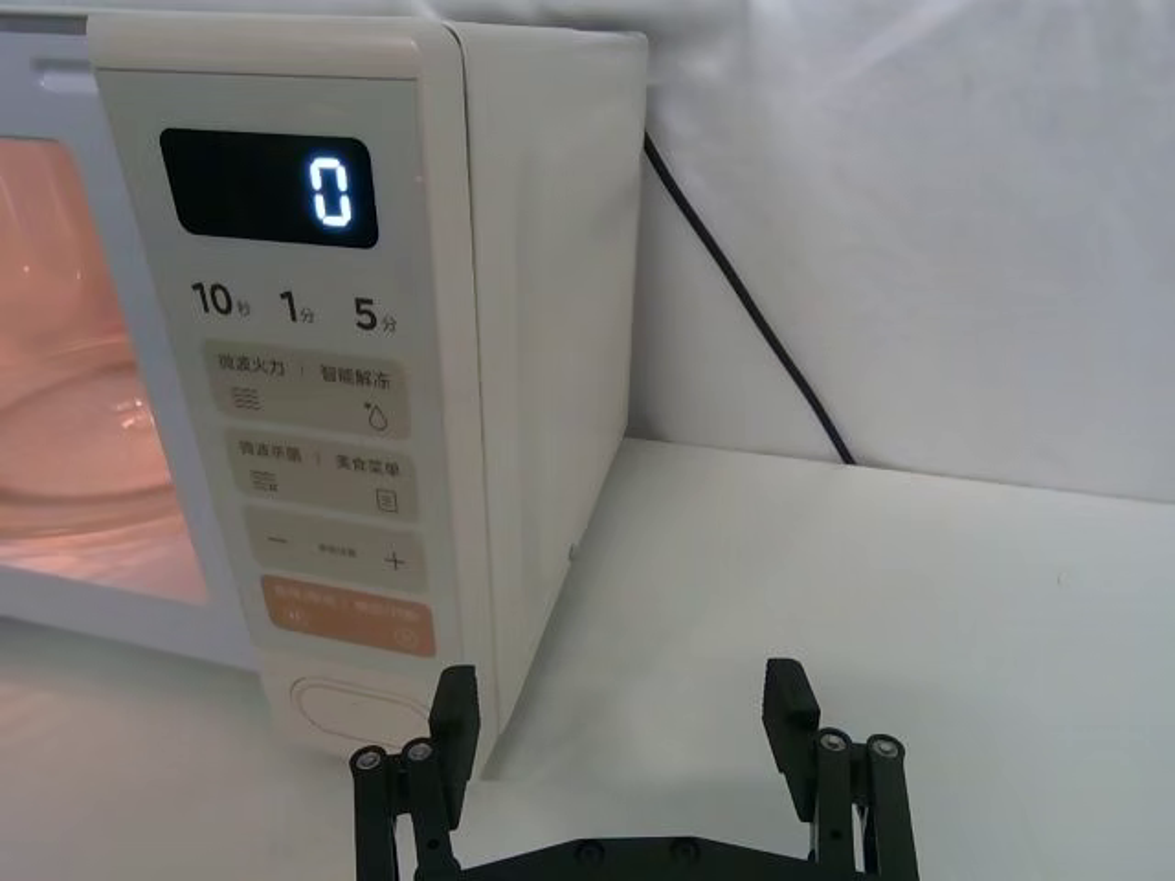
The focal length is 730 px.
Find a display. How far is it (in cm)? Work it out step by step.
Position in the image: (243, 184)
Opposite edges: (266, 239), (271, 134)
Span in pixels = sqrt((271 - 266)**2 + (239 - 134)**2) = 105 px
Actual span ~ 2.4 cm
Depth = focal length * actual span / span in pixels = 730 * 2.4 / 105 = 16.7 cm
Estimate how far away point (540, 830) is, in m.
0.264
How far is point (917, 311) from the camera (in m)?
0.434
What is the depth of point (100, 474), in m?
0.362
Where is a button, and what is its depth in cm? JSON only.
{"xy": [276, 384], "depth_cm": 19.2}
